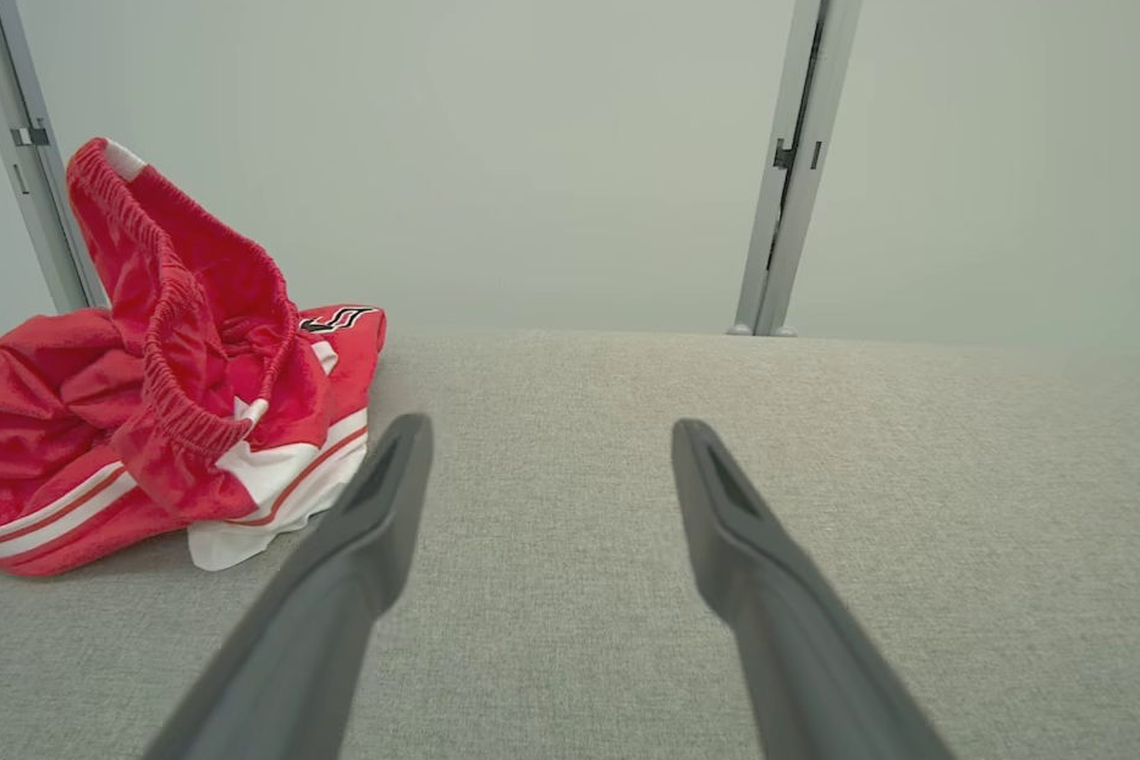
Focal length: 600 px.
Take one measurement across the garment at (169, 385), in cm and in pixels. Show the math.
True size: about 19.2 cm
Edge pixels: (54, 573), (256, 246)
Size in pixels = sqrt((256 - 54)^2 + (573 - 246)^2) = 384 px
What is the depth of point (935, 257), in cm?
82.9
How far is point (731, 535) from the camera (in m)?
0.079
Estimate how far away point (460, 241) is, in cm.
84.8
